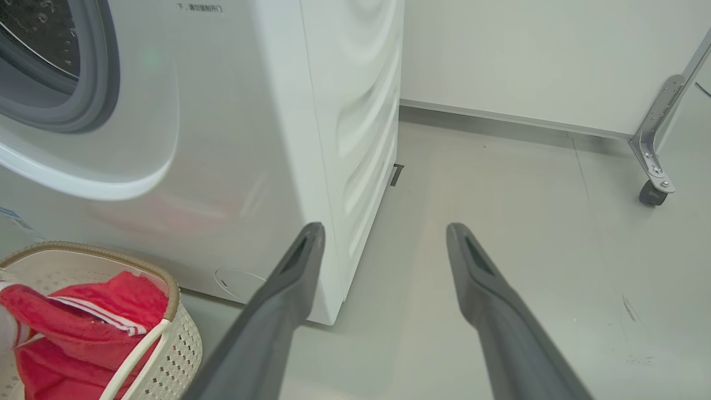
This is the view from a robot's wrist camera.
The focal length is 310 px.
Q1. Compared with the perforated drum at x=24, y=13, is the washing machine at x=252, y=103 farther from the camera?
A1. no

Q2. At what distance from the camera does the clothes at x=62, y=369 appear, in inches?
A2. ~14.1 in

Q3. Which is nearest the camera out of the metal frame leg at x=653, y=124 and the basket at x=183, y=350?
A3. the basket

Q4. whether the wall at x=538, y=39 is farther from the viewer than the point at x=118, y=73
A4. yes

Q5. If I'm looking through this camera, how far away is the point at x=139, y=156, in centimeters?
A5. ~34.0 cm

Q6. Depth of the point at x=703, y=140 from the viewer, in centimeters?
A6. ~87.4 cm

